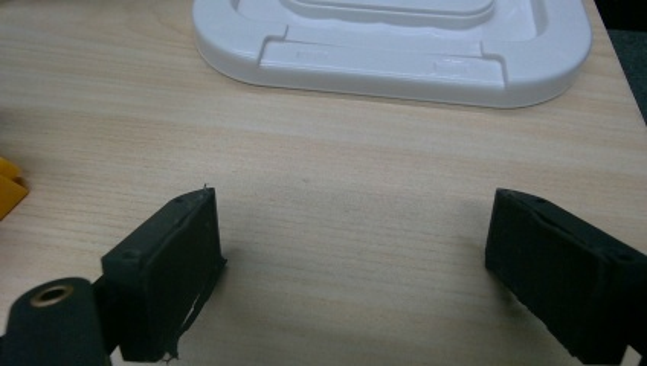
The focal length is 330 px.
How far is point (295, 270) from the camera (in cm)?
9.9
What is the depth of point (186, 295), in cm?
6.9
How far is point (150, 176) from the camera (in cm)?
11.5
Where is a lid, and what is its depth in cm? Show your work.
Pixel: (397, 46)
Endpoints: (202, 54), (588, 54)
Apparent span = 588 - 202 = 386 px
True span ≈ 15.1 cm
Distance from the camera = focal length × true span / apparent span = 330 × 15.1 / 386 = 12.9 cm
